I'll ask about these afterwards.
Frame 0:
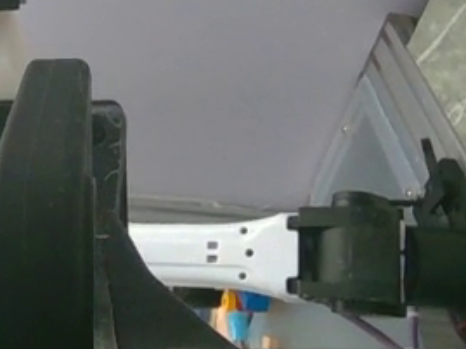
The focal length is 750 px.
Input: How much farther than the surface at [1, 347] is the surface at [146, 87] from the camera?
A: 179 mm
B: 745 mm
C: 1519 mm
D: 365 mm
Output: B: 745 mm
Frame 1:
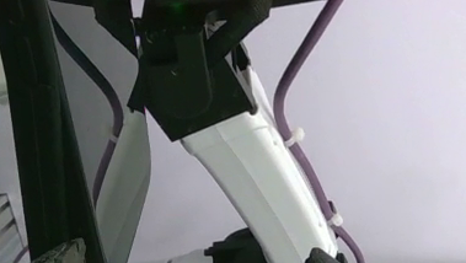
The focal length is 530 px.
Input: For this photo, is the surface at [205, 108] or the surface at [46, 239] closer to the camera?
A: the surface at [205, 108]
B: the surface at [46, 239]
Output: B: the surface at [46, 239]
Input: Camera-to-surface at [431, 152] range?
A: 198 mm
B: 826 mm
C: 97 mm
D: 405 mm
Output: B: 826 mm
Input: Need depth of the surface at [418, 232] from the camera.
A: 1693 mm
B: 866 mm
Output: B: 866 mm
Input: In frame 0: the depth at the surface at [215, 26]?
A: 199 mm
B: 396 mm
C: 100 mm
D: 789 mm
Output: D: 789 mm
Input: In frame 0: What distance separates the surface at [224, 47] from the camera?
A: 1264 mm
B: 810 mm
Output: B: 810 mm
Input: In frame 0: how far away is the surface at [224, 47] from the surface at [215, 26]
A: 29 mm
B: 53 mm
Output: A: 29 mm
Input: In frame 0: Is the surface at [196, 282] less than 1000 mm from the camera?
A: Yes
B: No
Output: A: Yes
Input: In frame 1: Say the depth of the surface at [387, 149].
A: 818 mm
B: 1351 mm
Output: A: 818 mm
